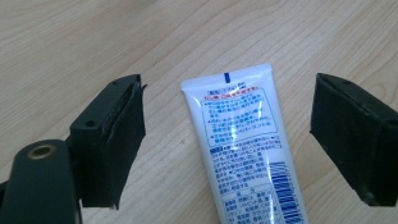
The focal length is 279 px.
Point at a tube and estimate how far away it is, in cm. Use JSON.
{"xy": [244, 145], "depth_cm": 15.6}
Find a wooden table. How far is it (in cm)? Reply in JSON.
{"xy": [24, 19], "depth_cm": 21.9}
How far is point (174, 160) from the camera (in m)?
0.175
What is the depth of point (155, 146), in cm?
17.9
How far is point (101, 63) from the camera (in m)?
0.202
